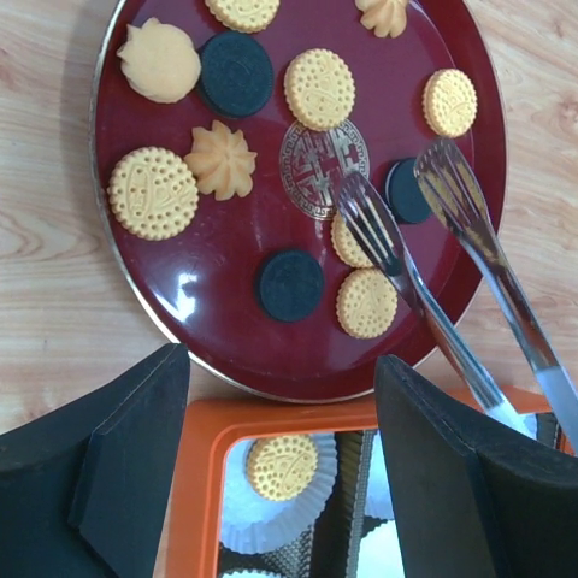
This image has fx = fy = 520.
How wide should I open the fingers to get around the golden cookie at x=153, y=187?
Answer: Probably around 4.7 cm.
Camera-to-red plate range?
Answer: That's 34.4 cm.
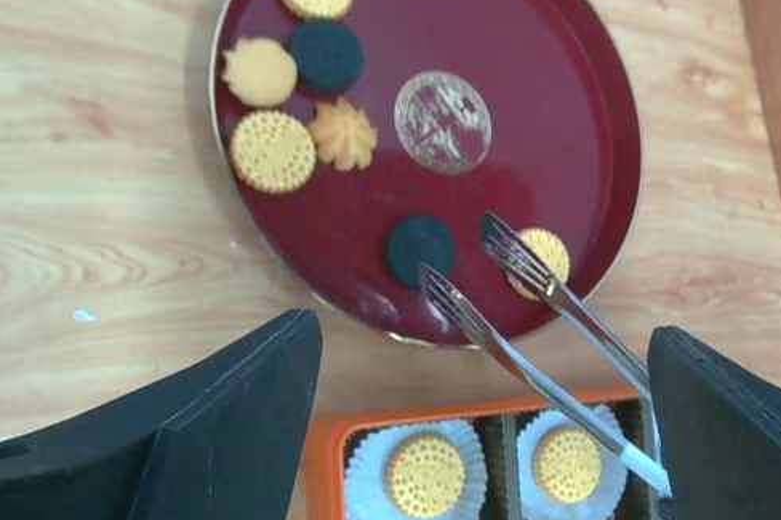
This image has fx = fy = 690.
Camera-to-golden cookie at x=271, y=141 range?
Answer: That's 39.4 cm.
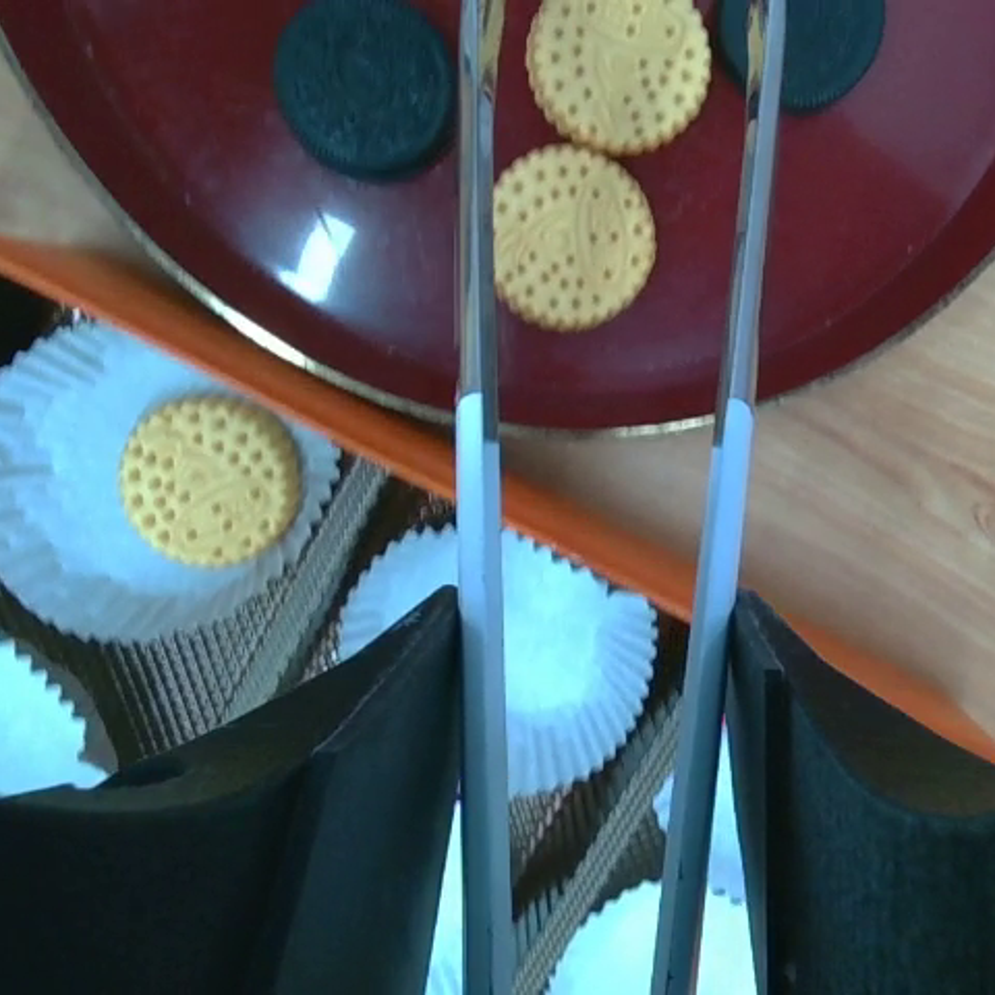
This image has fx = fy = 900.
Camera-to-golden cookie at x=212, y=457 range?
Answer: That's 24.2 cm.
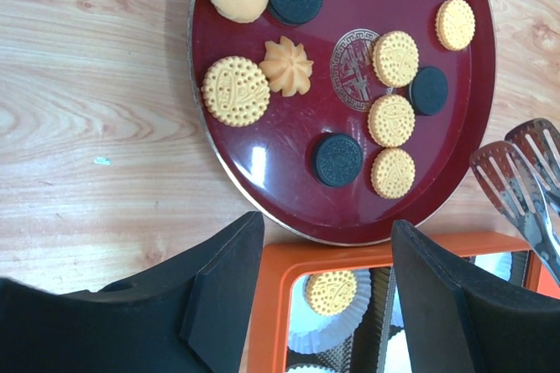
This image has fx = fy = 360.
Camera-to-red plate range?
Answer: That's 31.5 cm.
